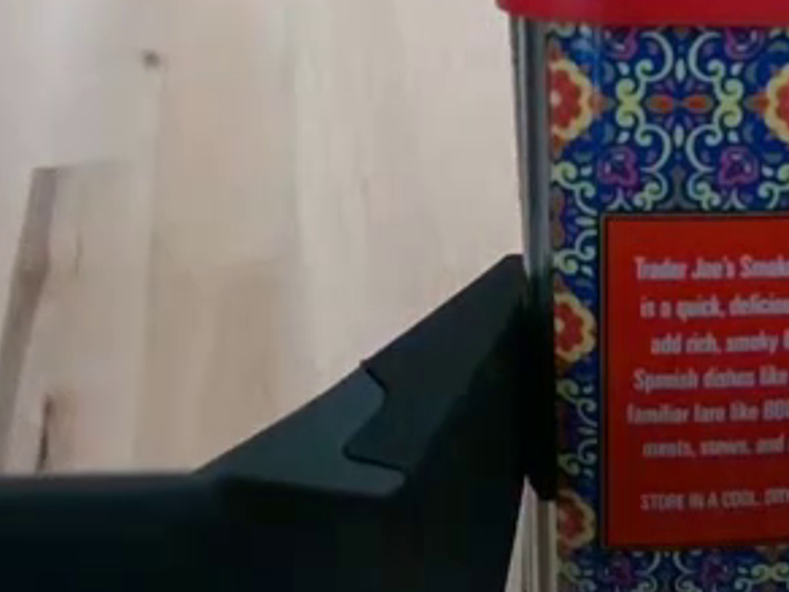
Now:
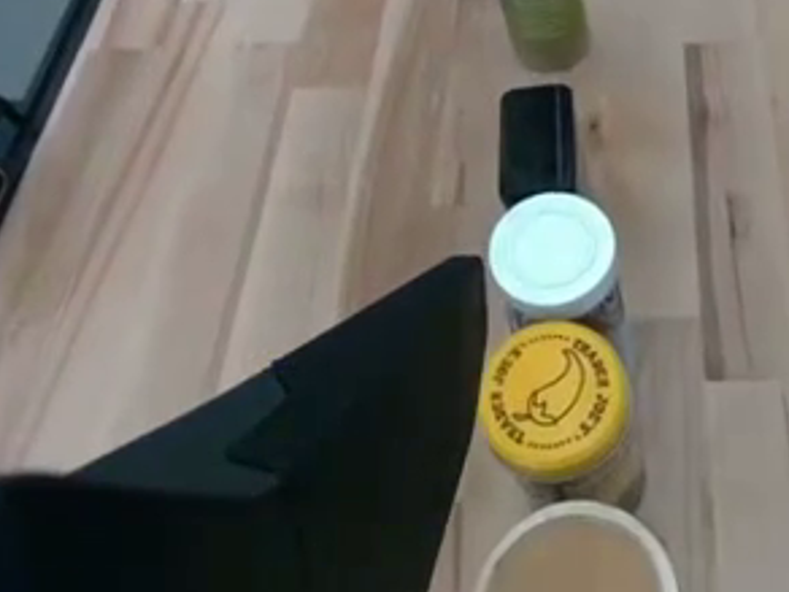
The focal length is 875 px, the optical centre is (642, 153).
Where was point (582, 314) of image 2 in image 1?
out of view
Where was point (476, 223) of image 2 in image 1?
out of view
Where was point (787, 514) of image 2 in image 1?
out of view
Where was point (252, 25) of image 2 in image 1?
out of view
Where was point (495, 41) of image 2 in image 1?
out of view
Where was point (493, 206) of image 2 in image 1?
out of view
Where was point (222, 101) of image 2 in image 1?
out of view
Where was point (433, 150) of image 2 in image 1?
out of view
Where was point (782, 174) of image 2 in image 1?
[145, 353]
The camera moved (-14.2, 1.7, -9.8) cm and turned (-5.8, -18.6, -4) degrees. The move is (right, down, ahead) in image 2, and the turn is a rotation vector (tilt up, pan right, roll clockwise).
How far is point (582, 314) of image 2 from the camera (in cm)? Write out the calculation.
Same point in image 1: out of view, so can't triangulate
Depth by eye ≈ 30.0 cm
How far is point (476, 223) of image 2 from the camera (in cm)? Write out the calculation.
Same point in image 1: out of view, so can't triangulate
Depth by eye ≈ 43.9 cm
